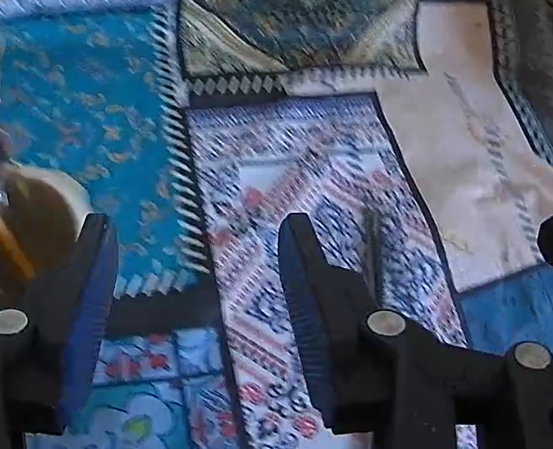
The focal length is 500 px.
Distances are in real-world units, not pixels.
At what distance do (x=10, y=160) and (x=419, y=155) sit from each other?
1.073 feet

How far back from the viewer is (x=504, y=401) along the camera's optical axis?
74 millimetres

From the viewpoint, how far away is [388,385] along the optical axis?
7.9cm

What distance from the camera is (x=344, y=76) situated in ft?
1.41

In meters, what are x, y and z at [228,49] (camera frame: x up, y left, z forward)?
(0.154, 0.041, 0.422)

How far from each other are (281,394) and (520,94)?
0.40 m

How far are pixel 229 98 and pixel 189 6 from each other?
0.287 ft

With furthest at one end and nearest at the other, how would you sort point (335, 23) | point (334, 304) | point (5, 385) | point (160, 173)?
1. point (335, 23)
2. point (160, 173)
3. point (334, 304)
4. point (5, 385)

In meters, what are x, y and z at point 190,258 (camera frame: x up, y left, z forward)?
(-0.023, 0.055, 0.328)

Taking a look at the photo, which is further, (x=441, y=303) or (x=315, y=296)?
(x=441, y=303)

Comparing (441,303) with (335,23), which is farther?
(335,23)

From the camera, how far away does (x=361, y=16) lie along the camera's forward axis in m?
0.45

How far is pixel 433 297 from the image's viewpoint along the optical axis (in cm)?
35.5

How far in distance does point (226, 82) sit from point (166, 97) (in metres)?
0.05

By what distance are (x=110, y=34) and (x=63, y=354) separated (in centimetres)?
38.2

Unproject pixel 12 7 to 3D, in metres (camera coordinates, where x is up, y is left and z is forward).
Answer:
(0.165, 0.208, 0.328)

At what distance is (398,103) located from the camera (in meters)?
0.43

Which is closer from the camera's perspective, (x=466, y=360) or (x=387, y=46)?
(x=466, y=360)

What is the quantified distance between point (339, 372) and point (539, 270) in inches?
14.67

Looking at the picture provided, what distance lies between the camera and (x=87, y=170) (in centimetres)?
33.8

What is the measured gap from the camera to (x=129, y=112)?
367mm

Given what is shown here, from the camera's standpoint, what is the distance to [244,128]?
386 millimetres

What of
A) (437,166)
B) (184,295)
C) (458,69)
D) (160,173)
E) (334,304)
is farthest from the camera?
(458,69)
